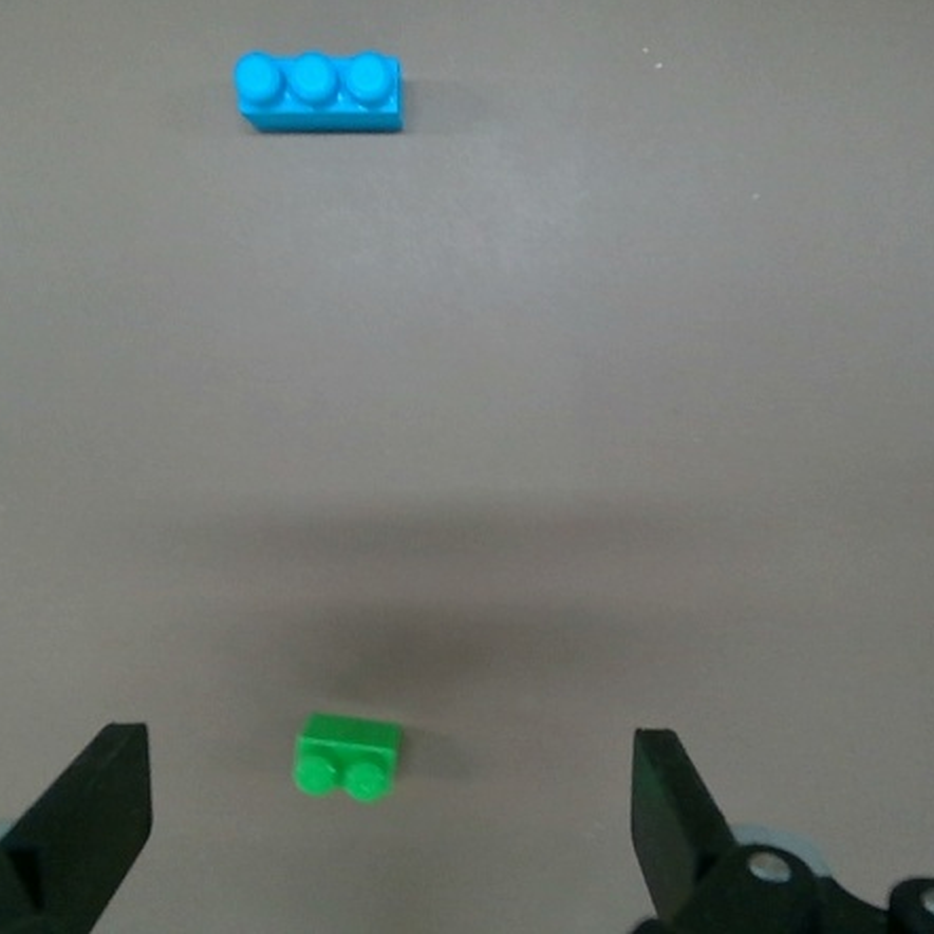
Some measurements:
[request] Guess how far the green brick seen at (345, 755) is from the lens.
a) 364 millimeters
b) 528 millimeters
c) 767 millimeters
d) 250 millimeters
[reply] b
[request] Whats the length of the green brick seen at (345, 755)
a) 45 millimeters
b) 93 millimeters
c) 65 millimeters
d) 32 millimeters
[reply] c
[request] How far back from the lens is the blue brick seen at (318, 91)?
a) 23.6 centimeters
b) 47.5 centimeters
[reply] b
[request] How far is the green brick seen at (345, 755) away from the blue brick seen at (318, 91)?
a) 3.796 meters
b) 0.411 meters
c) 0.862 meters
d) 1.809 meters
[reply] b
